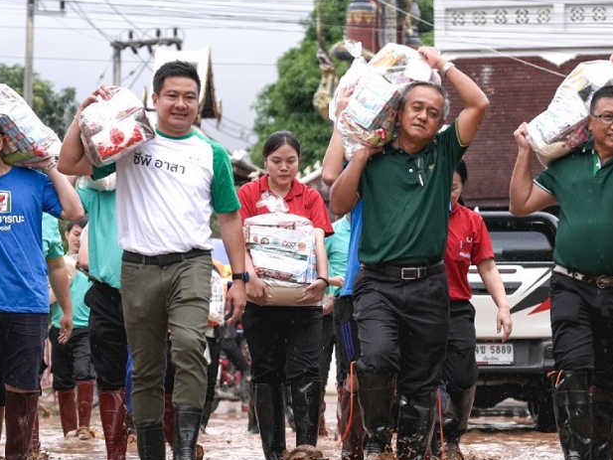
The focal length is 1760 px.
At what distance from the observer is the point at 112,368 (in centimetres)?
899

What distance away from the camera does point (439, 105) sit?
7888mm

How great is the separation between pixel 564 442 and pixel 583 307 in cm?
61

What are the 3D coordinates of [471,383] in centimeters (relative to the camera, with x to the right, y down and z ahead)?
(90, 83, 959)

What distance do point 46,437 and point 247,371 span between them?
760cm

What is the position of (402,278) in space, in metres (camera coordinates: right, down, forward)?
(0.43, 0.21, 7.77)

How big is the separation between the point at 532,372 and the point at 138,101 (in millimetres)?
6312

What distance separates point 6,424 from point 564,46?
2640 centimetres

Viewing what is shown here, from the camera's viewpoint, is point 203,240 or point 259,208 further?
point 259,208

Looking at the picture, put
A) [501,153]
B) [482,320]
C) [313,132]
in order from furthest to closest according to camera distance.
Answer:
[313,132] > [501,153] > [482,320]

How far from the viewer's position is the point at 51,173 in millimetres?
8989

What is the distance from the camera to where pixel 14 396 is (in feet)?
29.5

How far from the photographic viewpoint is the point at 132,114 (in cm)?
793

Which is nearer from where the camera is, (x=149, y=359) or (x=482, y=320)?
(x=149, y=359)

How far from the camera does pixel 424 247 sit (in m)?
7.77

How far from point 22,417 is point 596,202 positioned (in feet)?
10.3

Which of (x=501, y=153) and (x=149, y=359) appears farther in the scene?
(x=501, y=153)

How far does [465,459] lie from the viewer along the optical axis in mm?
10219

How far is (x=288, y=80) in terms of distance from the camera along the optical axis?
2619 inches

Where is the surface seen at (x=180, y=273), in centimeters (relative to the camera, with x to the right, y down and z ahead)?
(-57, 20, 805)

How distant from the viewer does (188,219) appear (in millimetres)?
8059

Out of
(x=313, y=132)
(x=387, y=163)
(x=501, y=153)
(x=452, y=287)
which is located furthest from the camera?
(x=313, y=132)

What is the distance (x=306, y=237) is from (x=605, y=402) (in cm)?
212
